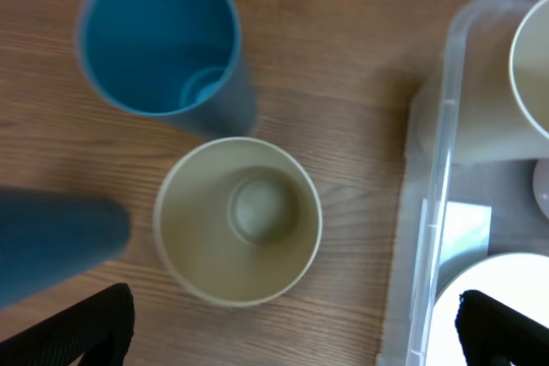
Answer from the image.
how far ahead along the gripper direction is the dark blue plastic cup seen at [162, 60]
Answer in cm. 22.0 centimetres
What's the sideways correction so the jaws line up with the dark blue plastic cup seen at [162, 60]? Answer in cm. left by 11.3 centimetres
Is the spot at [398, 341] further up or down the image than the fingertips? down
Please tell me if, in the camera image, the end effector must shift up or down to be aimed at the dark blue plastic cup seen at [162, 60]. up
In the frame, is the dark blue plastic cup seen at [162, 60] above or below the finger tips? above
